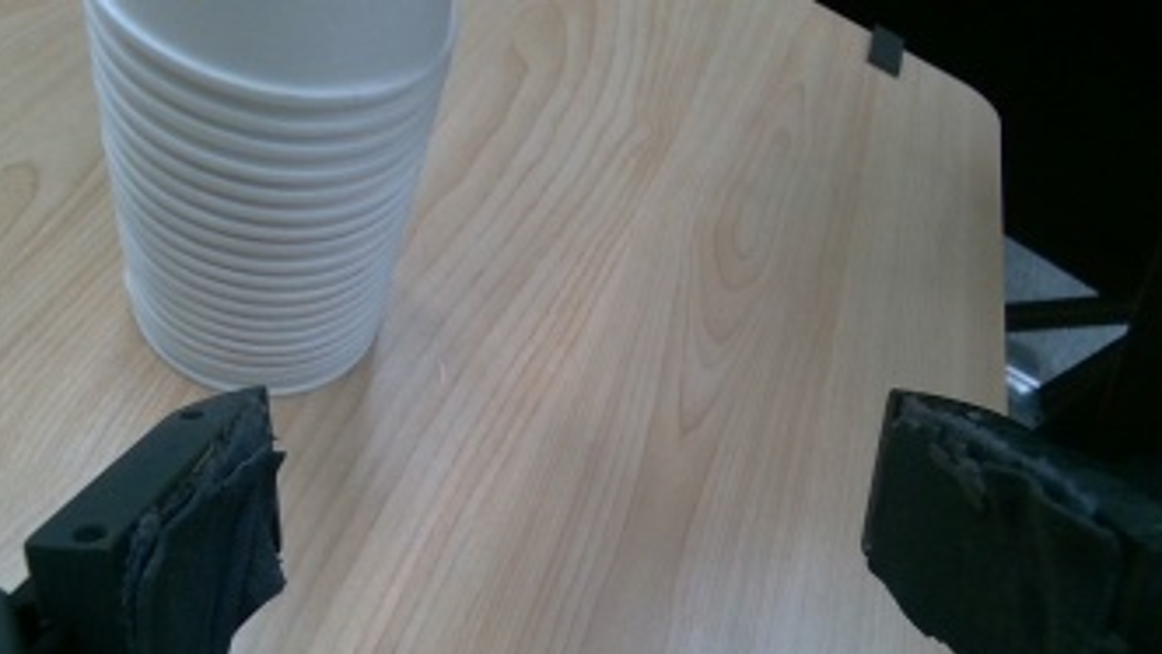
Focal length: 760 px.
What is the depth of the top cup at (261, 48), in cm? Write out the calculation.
Physical size ≈ 5.2 cm
Endpoints: (159, 48), (442, 48)
Size in pixels = 442 − 159 = 283 px
Depth = focal length × physical size ÷ size in pixels = 760 × 5.2 ÷ 283 = 14.0 cm
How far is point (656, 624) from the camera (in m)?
0.213
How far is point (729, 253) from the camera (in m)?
0.306
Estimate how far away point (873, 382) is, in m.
0.292
